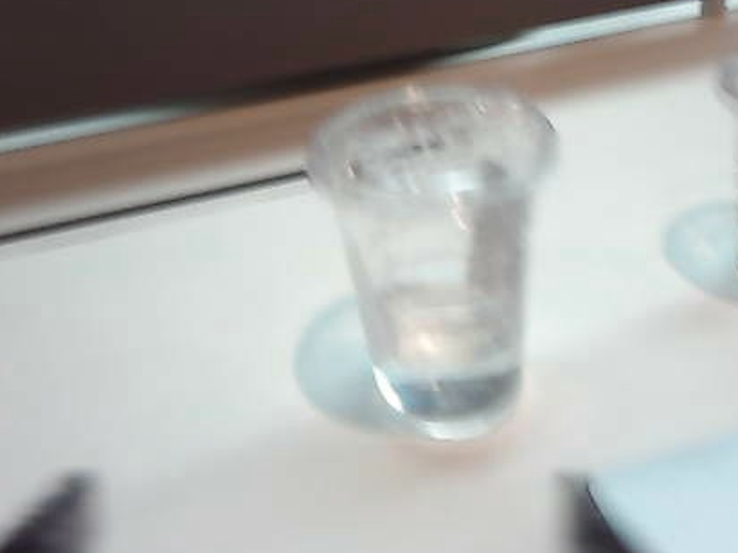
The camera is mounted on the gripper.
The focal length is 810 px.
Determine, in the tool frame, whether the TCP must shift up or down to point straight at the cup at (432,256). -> down
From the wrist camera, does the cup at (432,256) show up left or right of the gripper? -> right
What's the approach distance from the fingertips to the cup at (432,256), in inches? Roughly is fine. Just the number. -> 7
